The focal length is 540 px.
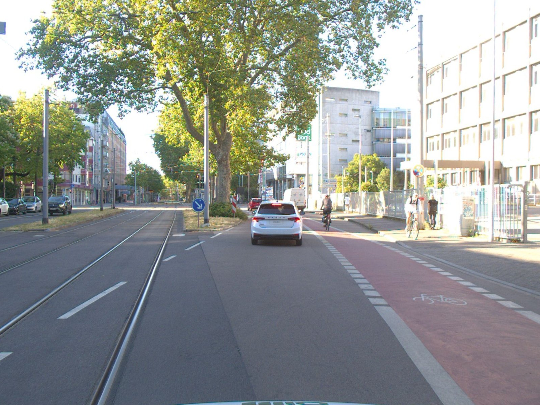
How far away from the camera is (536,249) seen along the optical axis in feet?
54.8

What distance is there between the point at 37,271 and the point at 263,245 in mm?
7962

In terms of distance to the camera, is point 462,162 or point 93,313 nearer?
point 93,313

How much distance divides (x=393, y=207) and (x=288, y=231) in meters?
23.2

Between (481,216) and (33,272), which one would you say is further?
(481,216)

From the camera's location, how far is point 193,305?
25.6ft

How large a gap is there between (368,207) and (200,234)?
1107 inches

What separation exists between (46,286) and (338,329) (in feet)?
17.8

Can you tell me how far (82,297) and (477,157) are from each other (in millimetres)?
64955

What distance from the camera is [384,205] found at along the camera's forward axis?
4206 cm

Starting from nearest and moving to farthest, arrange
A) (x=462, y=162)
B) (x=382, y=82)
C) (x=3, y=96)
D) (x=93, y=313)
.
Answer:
(x=93, y=313), (x=382, y=82), (x=3, y=96), (x=462, y=162)

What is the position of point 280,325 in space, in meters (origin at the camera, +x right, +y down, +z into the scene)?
(0.13, 1.45, 6.77)

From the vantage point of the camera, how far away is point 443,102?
247 ft

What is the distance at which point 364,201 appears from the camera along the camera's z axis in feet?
166

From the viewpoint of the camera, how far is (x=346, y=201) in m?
55.3

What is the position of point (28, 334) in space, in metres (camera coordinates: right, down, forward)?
(-2.73, 1.43, 6.11)

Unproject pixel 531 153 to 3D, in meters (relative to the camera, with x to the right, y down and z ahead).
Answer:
(26.98, -4.82, 56.83)

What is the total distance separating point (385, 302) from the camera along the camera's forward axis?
8288 mm

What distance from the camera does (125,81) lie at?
35.3m

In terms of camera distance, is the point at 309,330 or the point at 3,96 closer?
the point at 309,330

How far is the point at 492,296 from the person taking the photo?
898 centimetres

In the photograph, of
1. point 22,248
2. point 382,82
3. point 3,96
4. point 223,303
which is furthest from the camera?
point 3,96

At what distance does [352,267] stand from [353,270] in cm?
63
